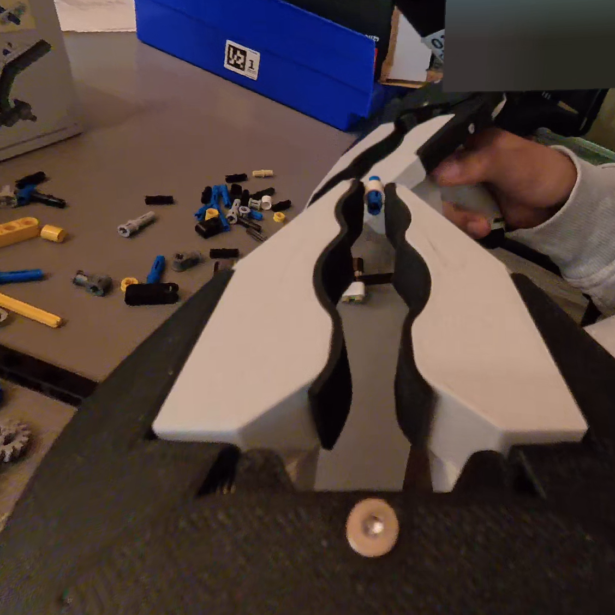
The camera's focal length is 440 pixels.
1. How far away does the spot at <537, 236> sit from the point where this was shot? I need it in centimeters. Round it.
28 centimeters
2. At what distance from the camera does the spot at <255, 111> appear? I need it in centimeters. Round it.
43 centimeters
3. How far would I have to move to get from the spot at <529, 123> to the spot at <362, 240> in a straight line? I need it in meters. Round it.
2.00 meters
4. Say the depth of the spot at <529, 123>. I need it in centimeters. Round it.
182 centimeters
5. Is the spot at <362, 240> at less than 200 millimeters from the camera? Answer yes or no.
No
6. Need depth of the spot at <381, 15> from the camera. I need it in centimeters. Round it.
40 centimeters
